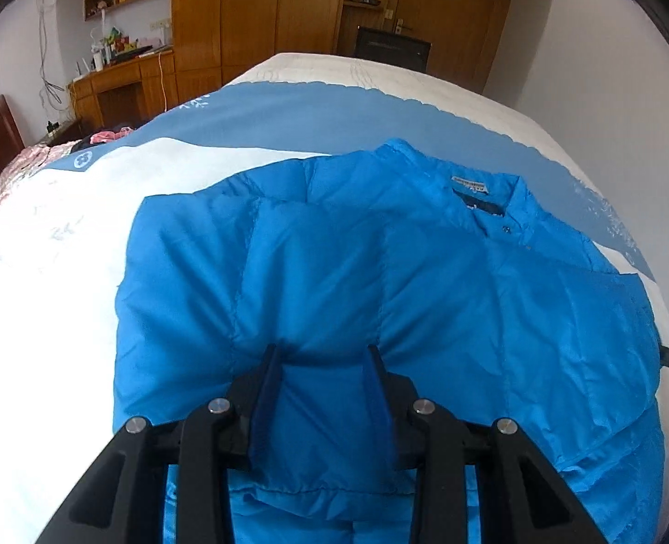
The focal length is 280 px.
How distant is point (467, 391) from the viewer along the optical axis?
4.52 inches

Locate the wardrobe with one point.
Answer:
(247,23)

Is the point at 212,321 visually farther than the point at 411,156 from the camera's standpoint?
No

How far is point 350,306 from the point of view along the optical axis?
0.13 meters

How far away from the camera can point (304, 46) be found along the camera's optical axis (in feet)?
4.42

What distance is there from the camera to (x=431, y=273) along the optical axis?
145mm

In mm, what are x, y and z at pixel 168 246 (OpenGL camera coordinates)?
(-84, 14, -127)

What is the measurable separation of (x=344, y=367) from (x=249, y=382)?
0.04 m

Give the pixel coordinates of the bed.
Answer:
(44, 267)

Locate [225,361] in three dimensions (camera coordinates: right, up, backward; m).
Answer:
(-0.046, -0.037, -0.108)

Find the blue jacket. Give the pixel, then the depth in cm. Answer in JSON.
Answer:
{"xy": [367, 267], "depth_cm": 14.0}

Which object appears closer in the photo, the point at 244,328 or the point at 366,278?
the point at 244,328

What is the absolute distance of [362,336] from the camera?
123mm

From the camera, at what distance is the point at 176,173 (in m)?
0.22

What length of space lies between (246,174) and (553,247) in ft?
0.96

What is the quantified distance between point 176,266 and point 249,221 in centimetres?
4.6

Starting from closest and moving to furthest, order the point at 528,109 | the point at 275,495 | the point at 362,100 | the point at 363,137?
the point at 275,495
the point at 363,137
the point at 362,100
the point at 528,109

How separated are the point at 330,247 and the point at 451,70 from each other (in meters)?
2.65

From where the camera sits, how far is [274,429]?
9.1cm

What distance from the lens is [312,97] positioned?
38.8 centimetres
